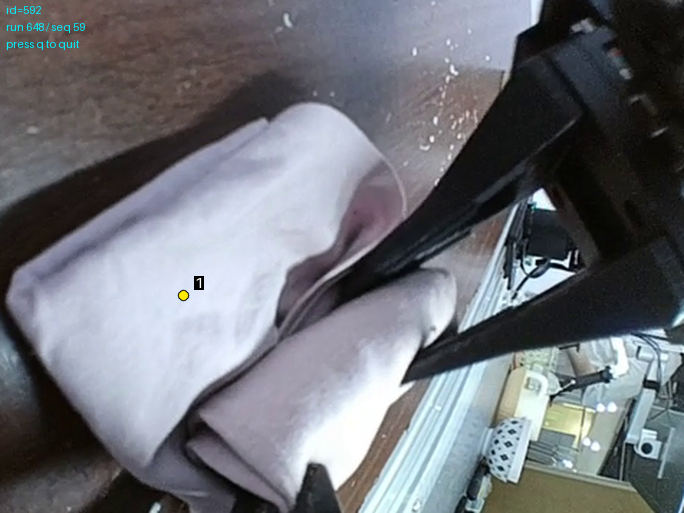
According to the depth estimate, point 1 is 79 mm from the camera.
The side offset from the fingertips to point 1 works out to 18 mm left.
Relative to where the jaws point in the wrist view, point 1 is 44 mm up.
